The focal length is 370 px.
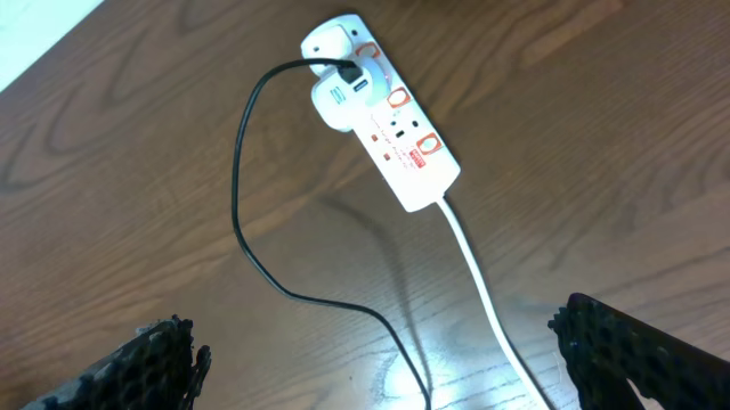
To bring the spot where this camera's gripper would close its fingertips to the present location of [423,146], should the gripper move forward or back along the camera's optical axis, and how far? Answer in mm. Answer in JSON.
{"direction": "forward", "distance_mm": 259}

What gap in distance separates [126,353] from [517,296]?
355mm

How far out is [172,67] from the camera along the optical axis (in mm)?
432

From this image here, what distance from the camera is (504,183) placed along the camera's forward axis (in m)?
0.362

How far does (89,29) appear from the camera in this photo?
1.488ft

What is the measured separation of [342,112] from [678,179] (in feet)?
1.011

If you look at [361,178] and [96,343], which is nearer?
[361,178]

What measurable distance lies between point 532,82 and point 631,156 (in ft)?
0.370

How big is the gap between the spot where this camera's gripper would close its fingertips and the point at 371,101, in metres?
0.272

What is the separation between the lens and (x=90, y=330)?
468 millimetres

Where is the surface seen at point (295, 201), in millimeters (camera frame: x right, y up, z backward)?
(-72, 3, -405)

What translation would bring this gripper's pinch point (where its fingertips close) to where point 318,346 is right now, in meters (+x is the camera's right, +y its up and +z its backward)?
(-0.047, -0.123, -0.311)

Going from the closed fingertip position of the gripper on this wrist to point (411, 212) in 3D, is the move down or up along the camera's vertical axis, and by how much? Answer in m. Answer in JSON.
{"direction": "up", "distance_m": 0.026}

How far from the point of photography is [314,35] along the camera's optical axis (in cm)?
36.4

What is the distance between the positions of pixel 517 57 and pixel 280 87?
24.6 cm

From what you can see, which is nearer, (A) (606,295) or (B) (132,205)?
(A) (606,295)

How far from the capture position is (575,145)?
0.347m

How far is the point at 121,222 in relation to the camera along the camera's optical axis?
0.453m

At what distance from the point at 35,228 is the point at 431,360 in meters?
0.526

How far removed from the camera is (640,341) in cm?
6.6

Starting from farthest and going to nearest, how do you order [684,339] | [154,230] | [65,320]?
[65,320], [154,230], [684,339]

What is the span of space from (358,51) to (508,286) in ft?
0.892

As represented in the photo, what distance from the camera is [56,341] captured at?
480mm

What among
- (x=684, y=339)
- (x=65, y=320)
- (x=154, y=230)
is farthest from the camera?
(x=65, y=320)

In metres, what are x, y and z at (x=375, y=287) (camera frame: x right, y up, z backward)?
(0.015, -0.089, -0.390)

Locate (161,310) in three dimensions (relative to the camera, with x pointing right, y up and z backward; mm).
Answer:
(-243, -130, -445)

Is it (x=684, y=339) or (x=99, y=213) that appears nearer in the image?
(x=684, y=339)
